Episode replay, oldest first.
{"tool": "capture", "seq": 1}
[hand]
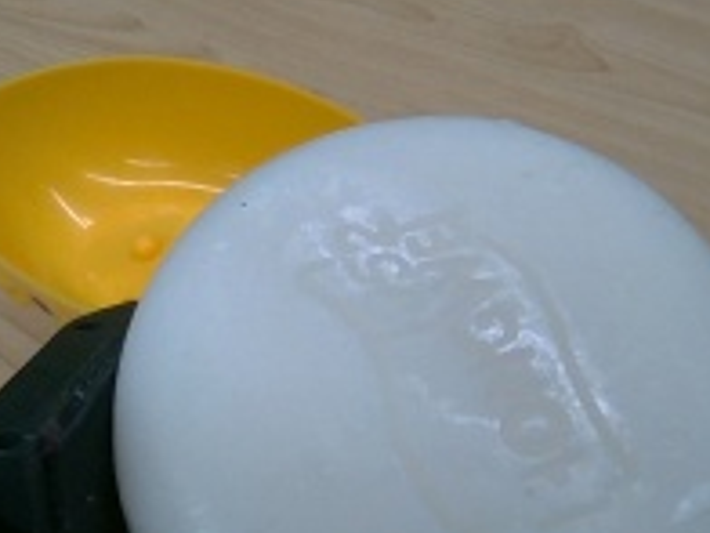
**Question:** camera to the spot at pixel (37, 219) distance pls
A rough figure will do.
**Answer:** About 8 inches.

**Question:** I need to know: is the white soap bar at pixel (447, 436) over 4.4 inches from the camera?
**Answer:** No.

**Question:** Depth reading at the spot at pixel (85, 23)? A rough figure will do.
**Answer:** About 12 inches.

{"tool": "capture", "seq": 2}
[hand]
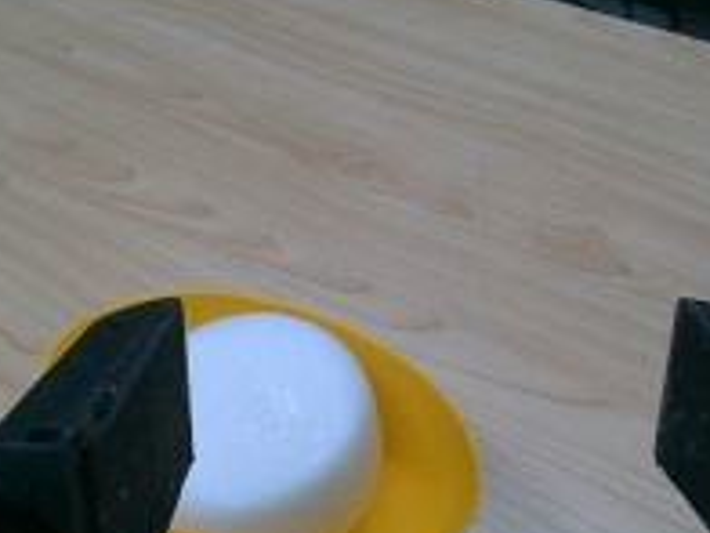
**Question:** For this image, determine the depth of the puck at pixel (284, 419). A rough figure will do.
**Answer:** About 7 inches.

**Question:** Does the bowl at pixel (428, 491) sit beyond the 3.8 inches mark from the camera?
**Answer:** Yes.

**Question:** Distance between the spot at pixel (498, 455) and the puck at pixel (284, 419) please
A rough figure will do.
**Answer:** About 4 inches.

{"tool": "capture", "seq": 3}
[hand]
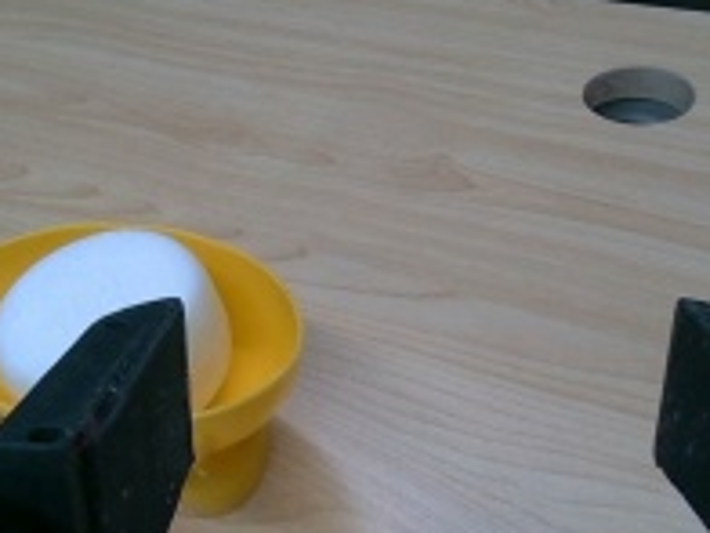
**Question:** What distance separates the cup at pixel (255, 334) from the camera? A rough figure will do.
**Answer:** About 9 inches.

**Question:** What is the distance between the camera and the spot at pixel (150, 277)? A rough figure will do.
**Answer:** About 9 inches.

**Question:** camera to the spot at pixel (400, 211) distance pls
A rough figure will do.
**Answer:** About 13 inches.

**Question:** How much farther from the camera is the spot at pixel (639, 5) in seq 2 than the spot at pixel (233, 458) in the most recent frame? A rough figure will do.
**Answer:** 55 inches.

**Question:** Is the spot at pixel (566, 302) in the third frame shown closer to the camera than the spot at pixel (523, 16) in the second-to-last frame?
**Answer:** Yes.

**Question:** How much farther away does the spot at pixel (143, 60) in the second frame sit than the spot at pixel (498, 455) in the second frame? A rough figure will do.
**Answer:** About 7 inches.

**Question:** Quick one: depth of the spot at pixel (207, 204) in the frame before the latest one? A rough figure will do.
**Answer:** About 14 inches.

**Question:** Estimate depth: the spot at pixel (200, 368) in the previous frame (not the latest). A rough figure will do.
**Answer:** About 8 inches.

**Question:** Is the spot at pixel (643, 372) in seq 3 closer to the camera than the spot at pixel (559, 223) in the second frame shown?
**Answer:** Yes.

